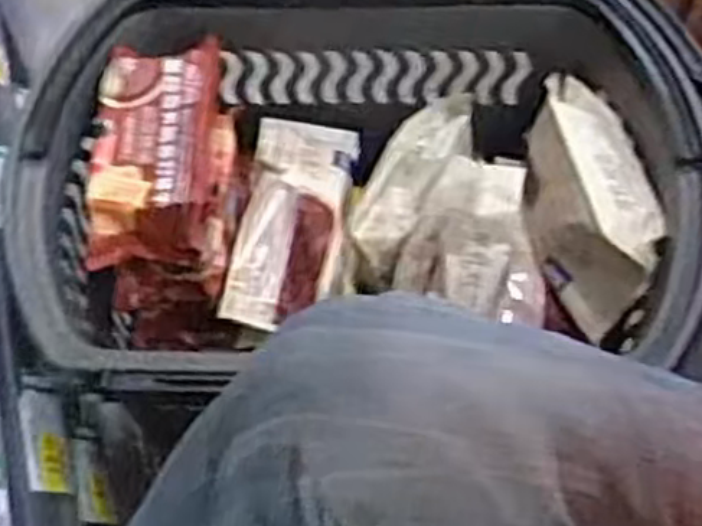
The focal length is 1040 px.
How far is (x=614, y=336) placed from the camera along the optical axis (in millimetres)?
738

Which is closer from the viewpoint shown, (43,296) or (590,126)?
(43,296)

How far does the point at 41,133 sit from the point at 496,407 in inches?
15.88

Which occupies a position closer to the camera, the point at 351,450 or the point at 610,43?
the point at 351,450

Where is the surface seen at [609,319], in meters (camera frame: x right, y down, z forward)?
(0.179, 0.039, 0.739)

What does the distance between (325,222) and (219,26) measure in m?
0.179

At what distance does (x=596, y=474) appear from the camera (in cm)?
50.0

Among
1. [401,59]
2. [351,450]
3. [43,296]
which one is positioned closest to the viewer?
[351,450]

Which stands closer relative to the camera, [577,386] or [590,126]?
[577,386]

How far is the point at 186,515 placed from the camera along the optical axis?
0.581 metres

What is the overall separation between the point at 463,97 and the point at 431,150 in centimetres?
6.3

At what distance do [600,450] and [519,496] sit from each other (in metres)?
0.048

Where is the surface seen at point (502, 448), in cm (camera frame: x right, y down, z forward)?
(6.9, 8.5, 48.1)

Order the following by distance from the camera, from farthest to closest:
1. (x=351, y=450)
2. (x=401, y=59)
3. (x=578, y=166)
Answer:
(x=401, y=59)
(x=578, y=166)
(x=351, y=450)

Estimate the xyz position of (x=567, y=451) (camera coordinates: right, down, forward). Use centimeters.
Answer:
(10.1, 8.8, 49.6)

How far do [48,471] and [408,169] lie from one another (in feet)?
1.229

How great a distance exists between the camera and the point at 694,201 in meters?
0.708

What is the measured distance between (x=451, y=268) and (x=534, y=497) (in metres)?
0.296

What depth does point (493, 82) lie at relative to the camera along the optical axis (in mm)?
871

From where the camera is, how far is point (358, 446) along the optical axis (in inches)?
18.25

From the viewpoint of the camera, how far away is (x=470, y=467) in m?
0.474

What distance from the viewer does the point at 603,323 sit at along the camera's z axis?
29.22 inches

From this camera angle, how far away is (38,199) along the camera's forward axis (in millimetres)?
715
